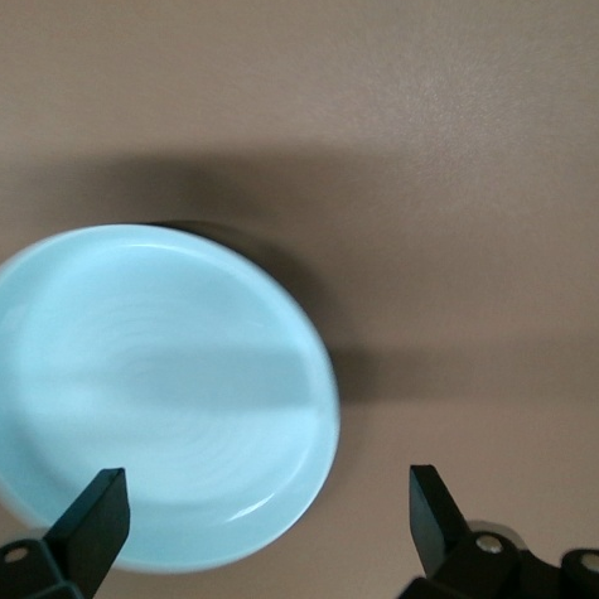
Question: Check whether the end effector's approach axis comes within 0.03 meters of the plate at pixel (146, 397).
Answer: No.

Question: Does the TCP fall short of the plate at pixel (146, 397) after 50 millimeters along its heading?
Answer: Yes.

